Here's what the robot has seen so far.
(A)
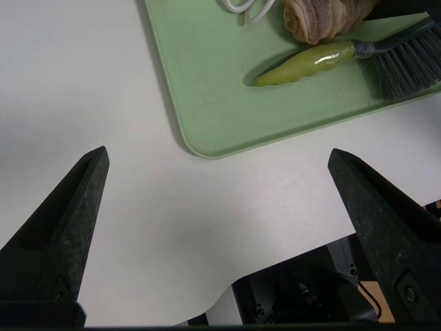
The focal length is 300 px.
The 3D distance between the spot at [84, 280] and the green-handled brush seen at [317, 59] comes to 33.8 cm.
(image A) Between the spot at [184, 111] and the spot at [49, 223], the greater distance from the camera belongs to the spot at [184, 111].
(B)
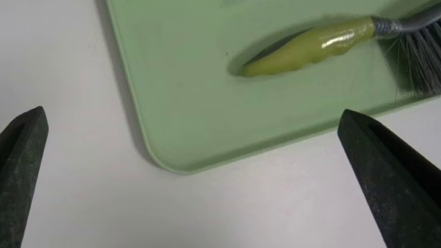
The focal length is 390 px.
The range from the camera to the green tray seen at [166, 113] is 31.4 cm.
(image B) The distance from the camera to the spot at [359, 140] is 11.8 cm.
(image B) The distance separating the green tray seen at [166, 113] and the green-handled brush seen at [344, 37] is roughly 15.7 cm.
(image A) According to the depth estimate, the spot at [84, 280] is 29.5 cm from the camera.
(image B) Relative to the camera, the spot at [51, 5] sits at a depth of 28.9 cm.
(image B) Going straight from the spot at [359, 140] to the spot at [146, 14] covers 23.6 cm.
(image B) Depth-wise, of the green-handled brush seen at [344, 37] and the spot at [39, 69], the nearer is the spot at [39, 69].
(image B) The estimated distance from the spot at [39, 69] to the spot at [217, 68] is 14.2 cm.
